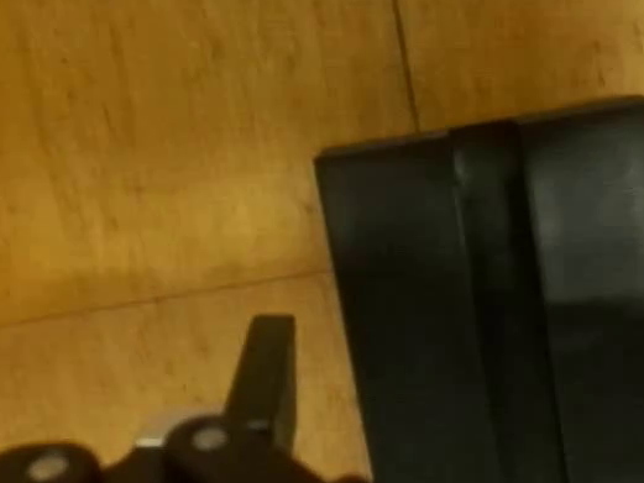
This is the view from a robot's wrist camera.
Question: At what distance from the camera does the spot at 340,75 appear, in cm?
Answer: 17.8 centimeters

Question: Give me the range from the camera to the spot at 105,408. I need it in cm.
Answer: 20.1 centimeters

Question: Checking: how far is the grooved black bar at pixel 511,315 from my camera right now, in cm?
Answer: 16.7 centimeters

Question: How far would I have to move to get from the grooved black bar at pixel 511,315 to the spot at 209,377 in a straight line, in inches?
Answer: 2.7 inches

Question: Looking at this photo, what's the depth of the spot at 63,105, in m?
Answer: 0.186 meters

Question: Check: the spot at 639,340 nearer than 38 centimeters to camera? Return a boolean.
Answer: true

